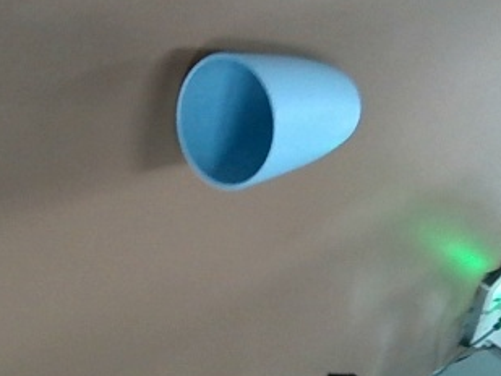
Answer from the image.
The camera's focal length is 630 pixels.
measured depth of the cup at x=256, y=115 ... 39.3 centimeters
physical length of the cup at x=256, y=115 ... 11.5 centimeters
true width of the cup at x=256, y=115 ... 6.9 centimeters
